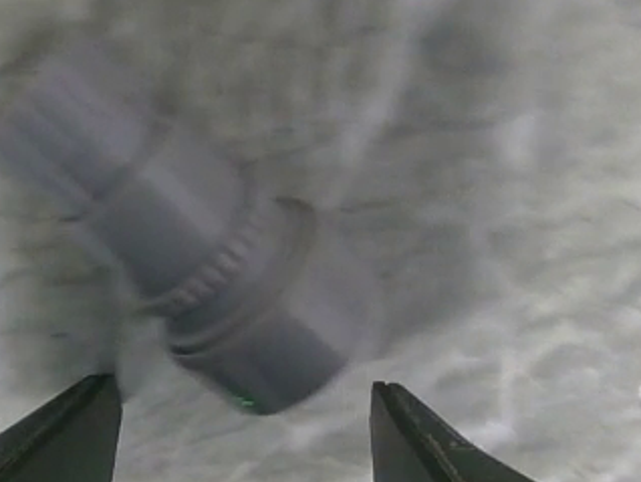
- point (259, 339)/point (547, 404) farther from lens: Point (547, 404)
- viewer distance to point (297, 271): 12.2 cm
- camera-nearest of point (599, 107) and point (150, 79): Point (150, 79)
